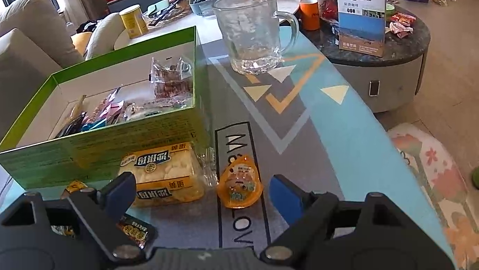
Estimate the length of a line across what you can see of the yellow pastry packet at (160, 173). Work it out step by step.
Physical span ≈ 5.0 cm
Edges: (155, 147), (166, 204)
Apparent span = √((166 − 155)² + (204 − 147)²) = 58 px
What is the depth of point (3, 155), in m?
0.245
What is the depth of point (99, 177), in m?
0.262
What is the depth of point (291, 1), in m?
0.839
